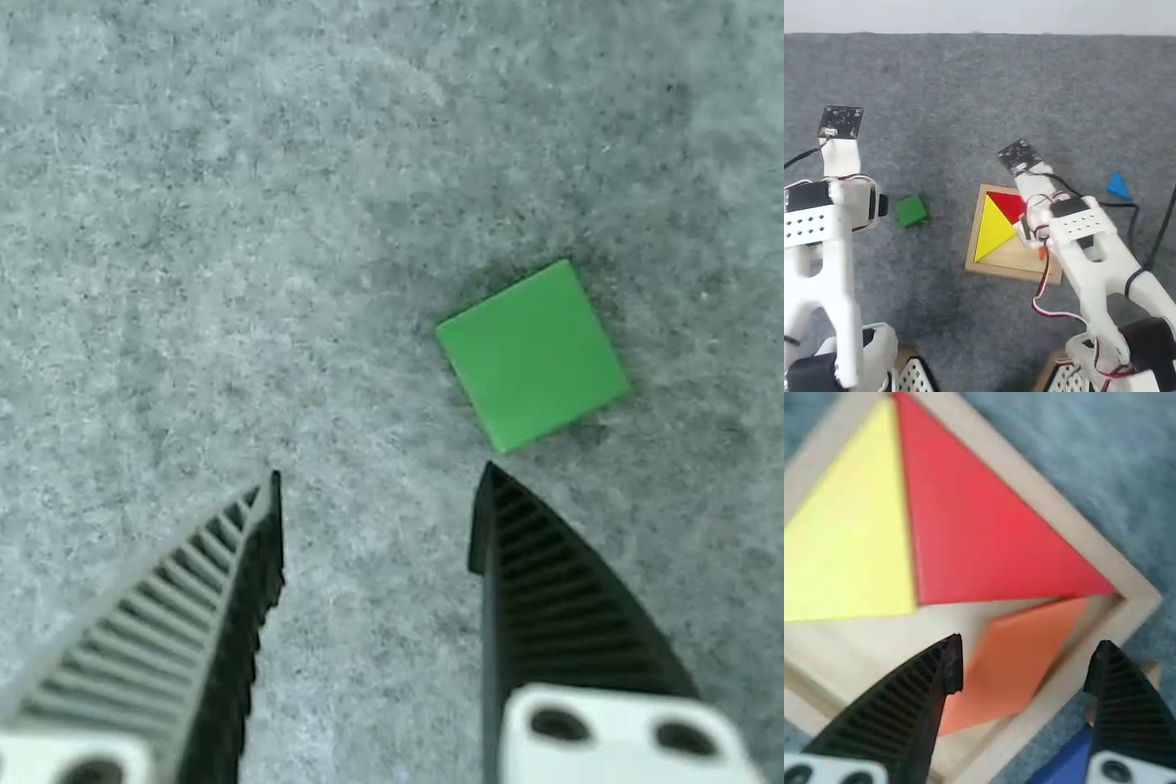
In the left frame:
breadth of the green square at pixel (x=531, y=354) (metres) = 0.036
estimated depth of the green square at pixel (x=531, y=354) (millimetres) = 179
